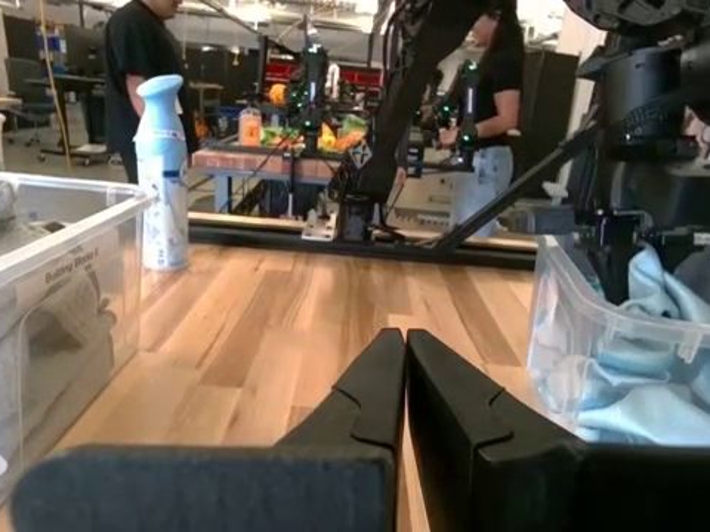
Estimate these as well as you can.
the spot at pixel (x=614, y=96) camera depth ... 0.344 m.
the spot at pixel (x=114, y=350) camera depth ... 0.404 m.
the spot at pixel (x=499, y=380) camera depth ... 0.450 m.
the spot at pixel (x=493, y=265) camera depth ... 0.777 m.
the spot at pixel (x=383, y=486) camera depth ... 0.035 m.
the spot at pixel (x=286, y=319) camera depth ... 0.537 m.
